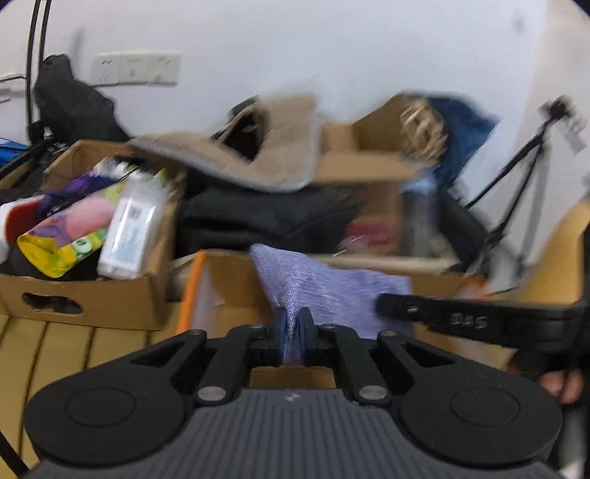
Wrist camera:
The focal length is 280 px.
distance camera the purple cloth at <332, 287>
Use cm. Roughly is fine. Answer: 17
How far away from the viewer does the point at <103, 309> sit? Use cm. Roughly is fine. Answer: 19
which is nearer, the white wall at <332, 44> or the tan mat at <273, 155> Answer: tan mat
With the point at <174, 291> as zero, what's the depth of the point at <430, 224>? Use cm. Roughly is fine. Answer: 21
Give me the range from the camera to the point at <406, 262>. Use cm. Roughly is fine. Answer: 30
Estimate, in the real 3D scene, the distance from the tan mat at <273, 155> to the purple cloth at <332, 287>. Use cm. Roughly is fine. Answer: 26
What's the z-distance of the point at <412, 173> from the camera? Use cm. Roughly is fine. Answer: 37
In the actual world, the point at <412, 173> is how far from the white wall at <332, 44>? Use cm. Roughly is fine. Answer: 49
